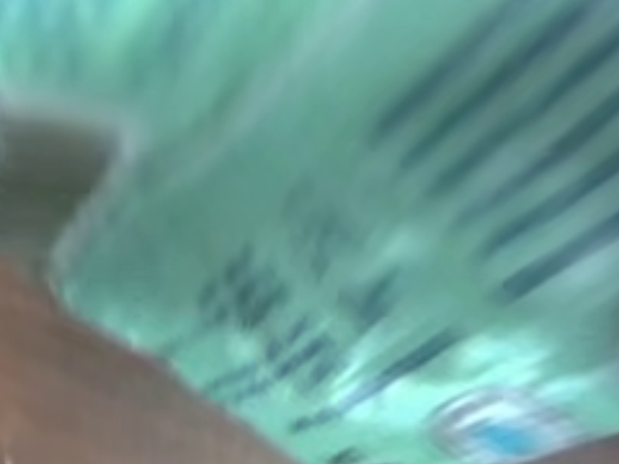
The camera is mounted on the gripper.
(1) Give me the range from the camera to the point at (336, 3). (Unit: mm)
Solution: Depth: 83 mm.
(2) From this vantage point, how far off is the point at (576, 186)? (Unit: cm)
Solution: Maybe 8.6 cm.
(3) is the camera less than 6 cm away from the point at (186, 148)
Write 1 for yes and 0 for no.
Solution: 0
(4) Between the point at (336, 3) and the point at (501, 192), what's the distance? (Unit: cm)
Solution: I'd say 2.5 cm.
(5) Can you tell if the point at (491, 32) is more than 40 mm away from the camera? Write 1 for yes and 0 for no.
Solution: 1
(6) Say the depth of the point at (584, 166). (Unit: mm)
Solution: Looks like 85 mm.
